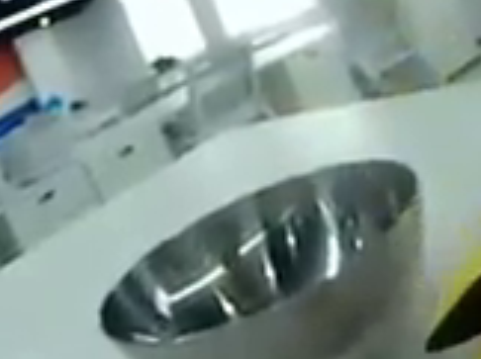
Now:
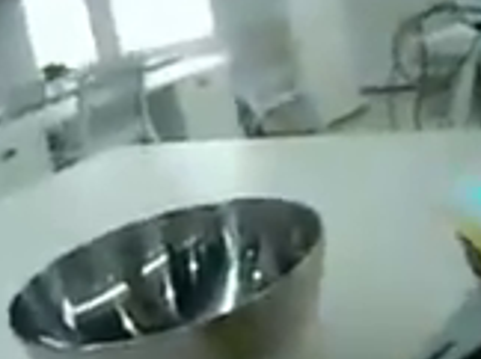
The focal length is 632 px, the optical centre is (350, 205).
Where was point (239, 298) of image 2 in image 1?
[341, 266]
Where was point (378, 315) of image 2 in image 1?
out of view
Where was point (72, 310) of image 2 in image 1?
[168, 300]
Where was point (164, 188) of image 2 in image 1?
[275, 163]
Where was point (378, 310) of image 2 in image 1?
out of view
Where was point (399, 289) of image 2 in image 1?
out of view
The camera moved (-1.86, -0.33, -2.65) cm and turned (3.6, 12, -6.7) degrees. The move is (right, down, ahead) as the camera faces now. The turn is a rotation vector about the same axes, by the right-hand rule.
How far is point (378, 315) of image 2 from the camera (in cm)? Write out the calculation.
In image 1: out of view, so can't triangulate
Depth ≈ 44.1 cm
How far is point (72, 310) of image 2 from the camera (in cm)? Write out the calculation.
In image 1: (168, 300)
Lens distortion: too large to triangulate
Depth ≈ 38.1 cm
